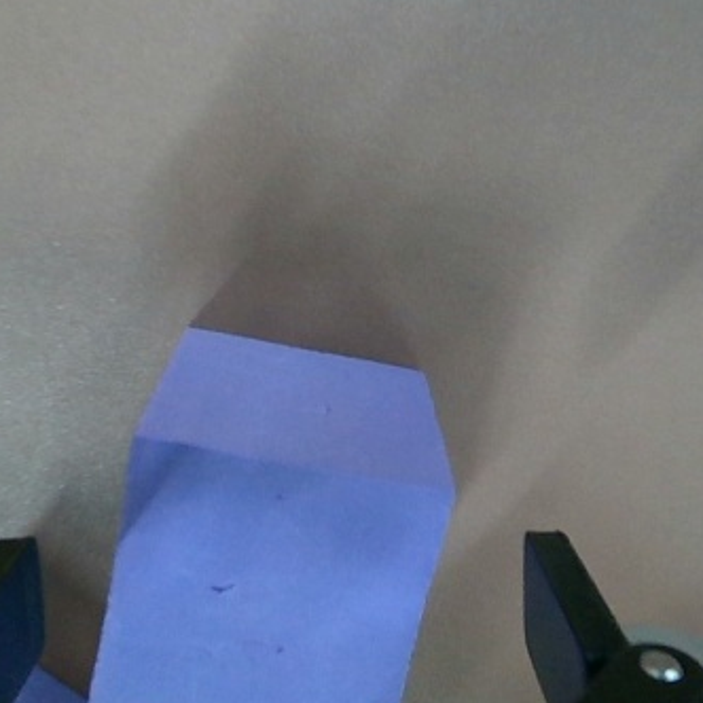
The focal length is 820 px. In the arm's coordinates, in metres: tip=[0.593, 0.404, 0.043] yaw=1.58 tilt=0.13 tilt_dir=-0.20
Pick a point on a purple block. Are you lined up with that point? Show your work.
Purple block: at (280, 589)
Where the gripper would land: (283, 549)
Error right in the image ≈ 0.001 m
Error up in the image ≈ -0.001 m
Image right, in the arm's axes = (cos(yaw), sin(yaw)) = (cos(1.58), sin(1.58)) = (-0.009, 1.000)
Image up, in the arm's axes = (-sin(yaw), cos(yaw)) = (-1.000, -0.009)
Move = error right · image right + error up · image up = 0.001 · (-0.009, 1.000) + (-0.001) · (-1.000, -0.009) = (0.001, 0.001) m
Target = tip + move = (0.593, 0.404) + (0.001, 0.001) = (0.594, 0.405) m
Distance to move = √(0.001² + 0.001²) = 0.001 m
Lined up (within 0.02 m)? 0.001 < 0.02, so yes
